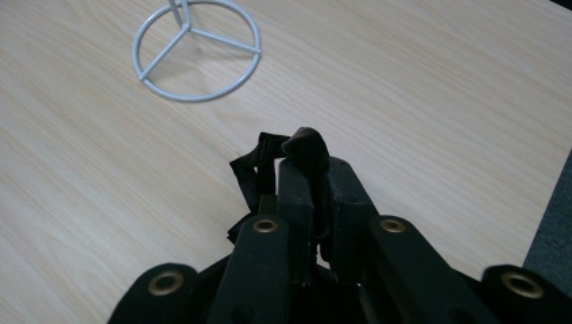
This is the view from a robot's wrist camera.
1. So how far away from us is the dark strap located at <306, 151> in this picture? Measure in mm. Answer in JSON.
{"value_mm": 104}
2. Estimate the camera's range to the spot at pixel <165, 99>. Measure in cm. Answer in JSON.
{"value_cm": 29.2}
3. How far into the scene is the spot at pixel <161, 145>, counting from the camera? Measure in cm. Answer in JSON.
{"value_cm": 27.6}
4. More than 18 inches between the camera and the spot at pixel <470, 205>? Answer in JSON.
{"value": false}
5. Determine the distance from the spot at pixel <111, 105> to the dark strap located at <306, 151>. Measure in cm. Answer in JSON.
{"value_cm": 26.2}
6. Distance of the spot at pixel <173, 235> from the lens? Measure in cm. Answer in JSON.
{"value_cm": 24.9}
